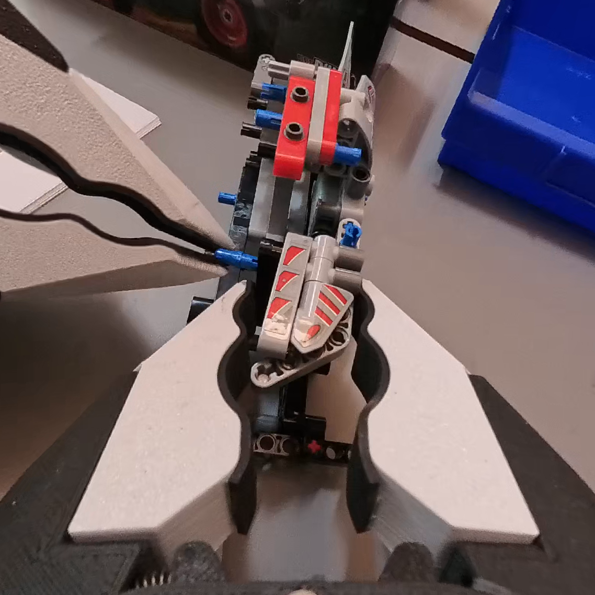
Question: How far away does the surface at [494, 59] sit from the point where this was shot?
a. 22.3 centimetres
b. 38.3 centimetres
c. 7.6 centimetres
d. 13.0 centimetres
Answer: b

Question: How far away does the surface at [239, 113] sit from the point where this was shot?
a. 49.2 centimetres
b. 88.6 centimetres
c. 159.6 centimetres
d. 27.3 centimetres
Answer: d

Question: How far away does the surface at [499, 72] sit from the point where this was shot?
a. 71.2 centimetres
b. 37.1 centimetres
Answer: b

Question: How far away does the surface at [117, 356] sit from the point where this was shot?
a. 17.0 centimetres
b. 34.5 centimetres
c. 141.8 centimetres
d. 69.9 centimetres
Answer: a

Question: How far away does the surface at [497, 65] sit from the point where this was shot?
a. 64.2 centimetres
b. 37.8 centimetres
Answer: b

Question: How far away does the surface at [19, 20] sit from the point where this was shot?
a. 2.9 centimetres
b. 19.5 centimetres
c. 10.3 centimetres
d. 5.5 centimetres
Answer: c

